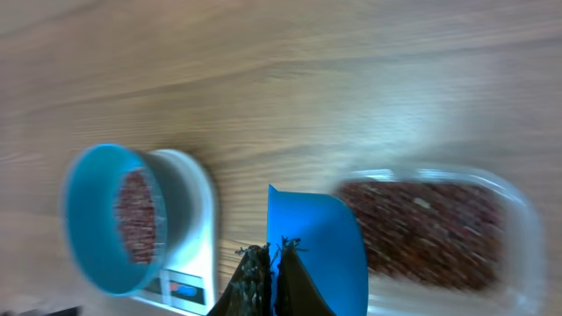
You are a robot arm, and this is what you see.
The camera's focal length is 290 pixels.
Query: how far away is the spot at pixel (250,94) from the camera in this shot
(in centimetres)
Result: 35.6 centimetres
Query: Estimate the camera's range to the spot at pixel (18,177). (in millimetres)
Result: 579 millimetres
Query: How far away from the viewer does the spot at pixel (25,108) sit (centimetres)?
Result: 57.0 centimetres
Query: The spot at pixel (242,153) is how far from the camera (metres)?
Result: 0.360 metres
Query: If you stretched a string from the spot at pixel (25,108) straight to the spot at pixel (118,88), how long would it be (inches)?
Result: 11.0 inches
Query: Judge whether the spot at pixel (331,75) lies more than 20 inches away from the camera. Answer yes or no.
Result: No
